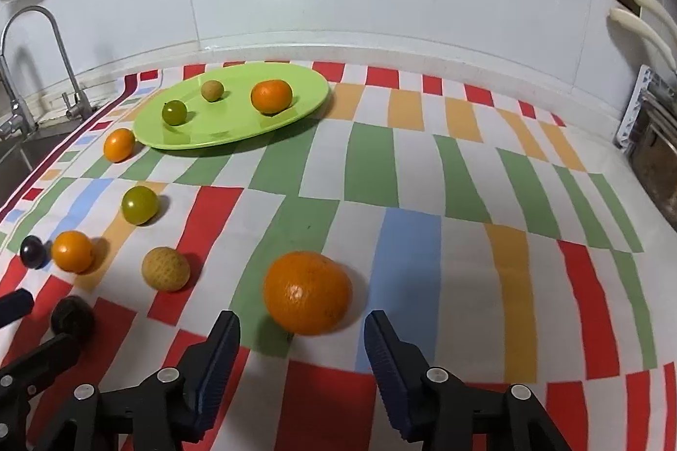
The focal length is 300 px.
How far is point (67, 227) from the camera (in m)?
0.204
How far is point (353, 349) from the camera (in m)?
0.135
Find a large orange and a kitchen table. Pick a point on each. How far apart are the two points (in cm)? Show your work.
Large orange: pixel (307, 291), depth ≈ 12.0 cm
Kitchen table: pixel (533, 182), depth ≈ 20.8 cm
Gap across the image ≈ 21.8 cm
Depth gap = 20.8 − 12.0 = 8.8 cm
Distance = √(gap across the image² + depth gap²) = √(21.8² + 8.8²) = 23.5 cm
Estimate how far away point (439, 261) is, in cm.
16.3
